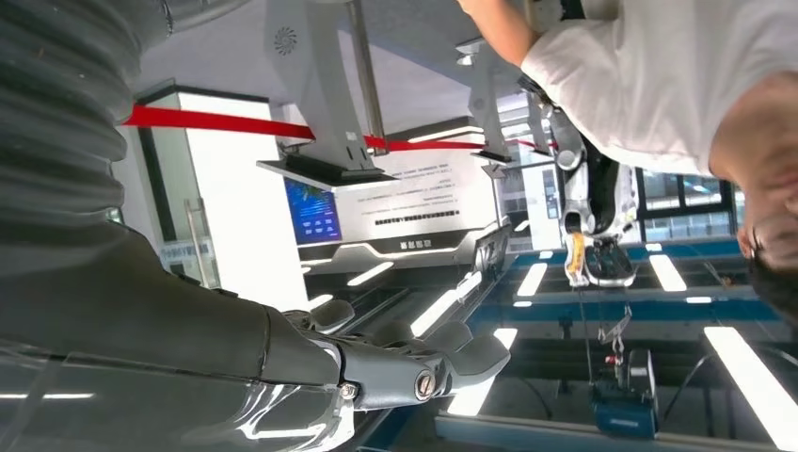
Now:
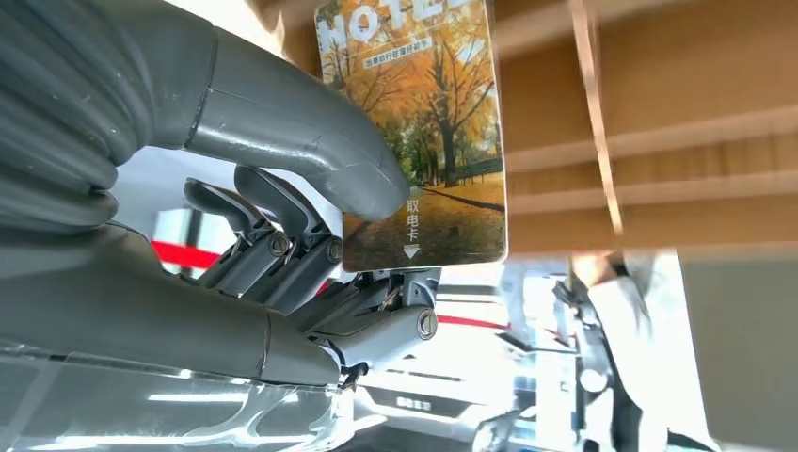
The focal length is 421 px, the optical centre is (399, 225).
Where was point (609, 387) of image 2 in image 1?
[583, 162]
